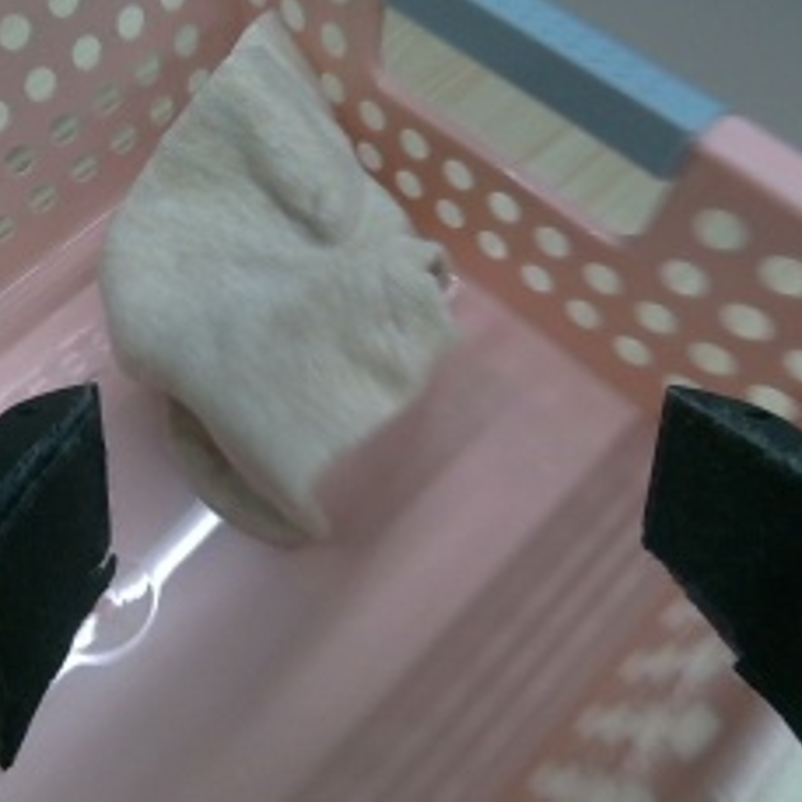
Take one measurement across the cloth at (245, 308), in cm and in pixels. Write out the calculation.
True span ~ 7.1 cm
Edges: (144, 379), (397, 203)
Span in the image = sqrt((397 - 144)**2 + (379 - 203)**2) = 308 px
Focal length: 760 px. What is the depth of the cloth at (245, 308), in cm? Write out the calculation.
Depth = focal length * true span / span in the image = 760 * 7.1 / 308 = 17.5 cm
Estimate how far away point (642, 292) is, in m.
0.17
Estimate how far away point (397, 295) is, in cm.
17.2
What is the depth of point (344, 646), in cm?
18.6
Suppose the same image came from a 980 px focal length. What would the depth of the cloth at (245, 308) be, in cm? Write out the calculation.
Depth = focal length * true span / span in the image = 980 * 7.1 / 308 = 22.6 cm
